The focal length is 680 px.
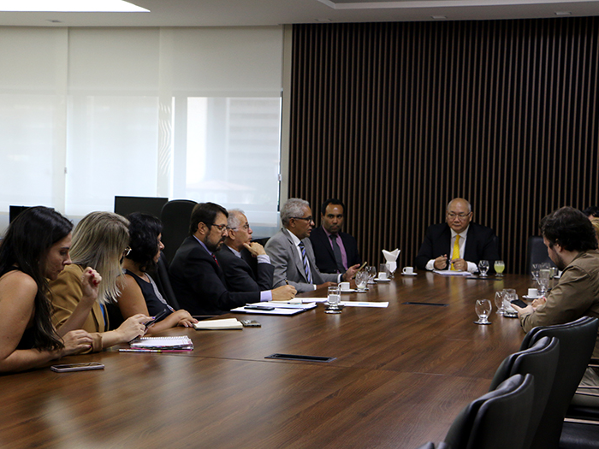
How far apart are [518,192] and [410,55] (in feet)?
6.66

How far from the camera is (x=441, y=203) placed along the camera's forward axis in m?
7.97

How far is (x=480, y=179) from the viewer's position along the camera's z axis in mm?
7855

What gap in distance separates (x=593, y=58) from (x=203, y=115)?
15.0 ft

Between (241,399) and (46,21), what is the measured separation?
7546mm

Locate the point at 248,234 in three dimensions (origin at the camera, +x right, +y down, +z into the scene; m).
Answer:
(-0.38, 0.08, 5.15)

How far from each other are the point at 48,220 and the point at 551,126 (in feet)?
20.8

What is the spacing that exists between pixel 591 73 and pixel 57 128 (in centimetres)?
651

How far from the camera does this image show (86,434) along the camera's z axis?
1.80 m

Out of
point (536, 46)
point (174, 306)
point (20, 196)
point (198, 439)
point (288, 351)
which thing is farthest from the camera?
point (20, 196)

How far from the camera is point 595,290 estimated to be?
10.6ft

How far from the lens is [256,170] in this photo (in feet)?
27.6

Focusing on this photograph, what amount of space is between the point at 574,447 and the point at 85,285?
2074mm

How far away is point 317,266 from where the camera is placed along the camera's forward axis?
6.85 m

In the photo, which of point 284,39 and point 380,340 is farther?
point 284,39

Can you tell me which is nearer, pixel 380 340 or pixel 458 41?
pixel 380 340

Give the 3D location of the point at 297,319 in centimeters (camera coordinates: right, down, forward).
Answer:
(-1, 53, 382)

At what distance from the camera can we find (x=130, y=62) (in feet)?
28.4

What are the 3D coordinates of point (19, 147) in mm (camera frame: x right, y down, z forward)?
(-3653, -1004, 8971)

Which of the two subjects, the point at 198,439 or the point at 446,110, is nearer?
the point at 198,439

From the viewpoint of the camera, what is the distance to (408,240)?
26.7 ft

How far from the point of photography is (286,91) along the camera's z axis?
27.2 feet

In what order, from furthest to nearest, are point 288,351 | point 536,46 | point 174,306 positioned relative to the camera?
point 536,46
point 174,306
point 288,351
